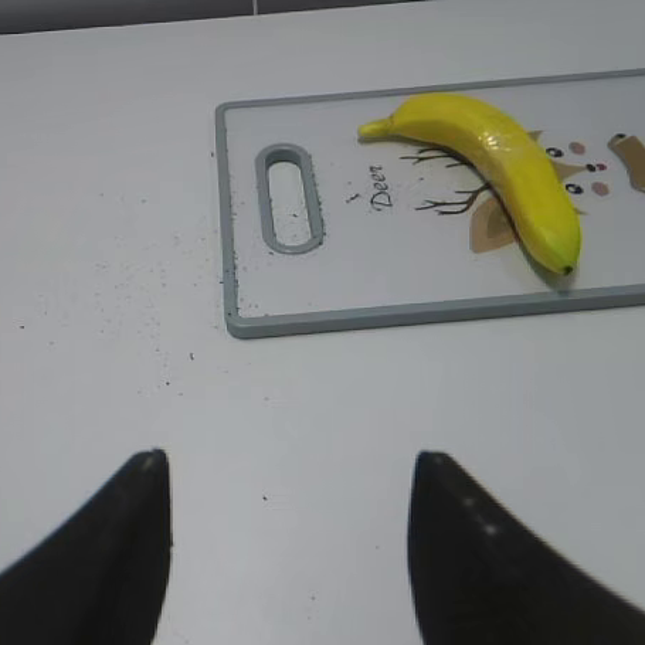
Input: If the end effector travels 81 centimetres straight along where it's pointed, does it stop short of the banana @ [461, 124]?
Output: no
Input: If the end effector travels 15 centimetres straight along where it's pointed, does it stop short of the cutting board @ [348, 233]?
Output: yes
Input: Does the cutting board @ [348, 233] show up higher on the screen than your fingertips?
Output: yes
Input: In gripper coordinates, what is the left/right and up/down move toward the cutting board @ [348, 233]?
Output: 4.2 centimetres to the right; 3.4 centimetres down
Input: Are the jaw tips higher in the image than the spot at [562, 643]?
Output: yes
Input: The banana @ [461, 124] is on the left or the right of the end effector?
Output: right
